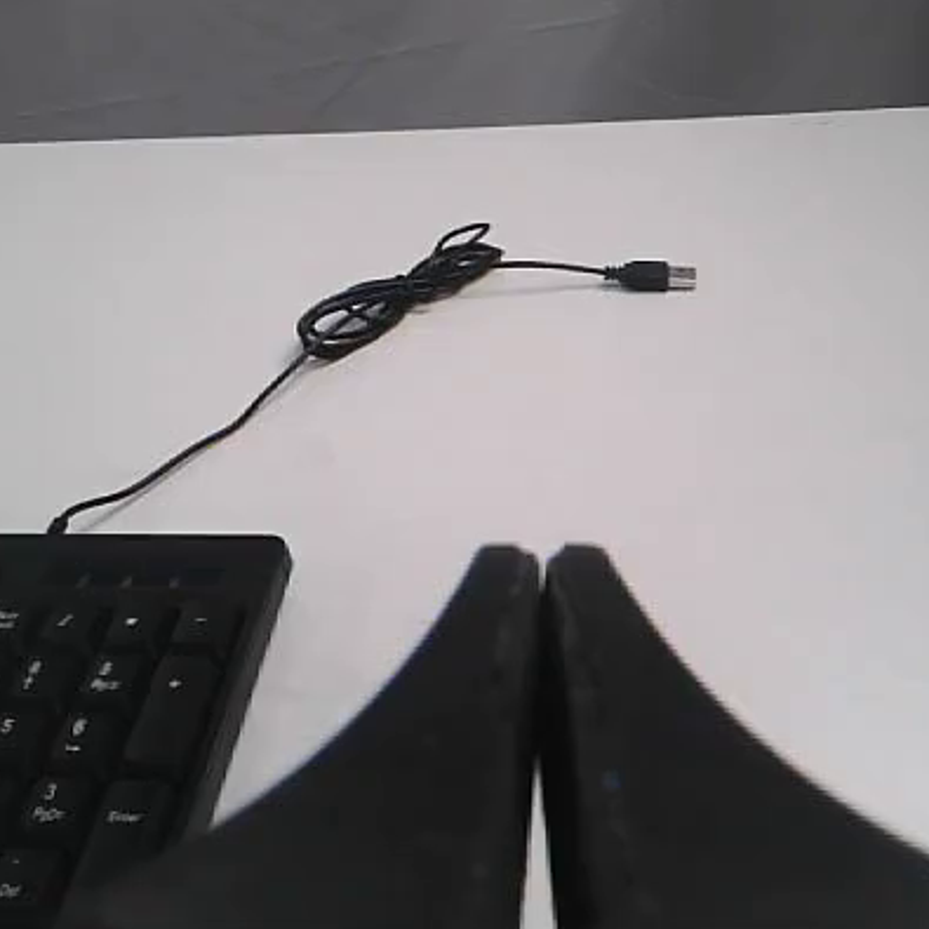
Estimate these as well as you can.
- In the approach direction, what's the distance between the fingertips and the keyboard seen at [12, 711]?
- 15.8 centimeters
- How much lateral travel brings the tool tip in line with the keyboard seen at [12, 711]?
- 13.5 centimeters left
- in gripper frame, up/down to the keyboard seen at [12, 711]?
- 11.9 centimeters down
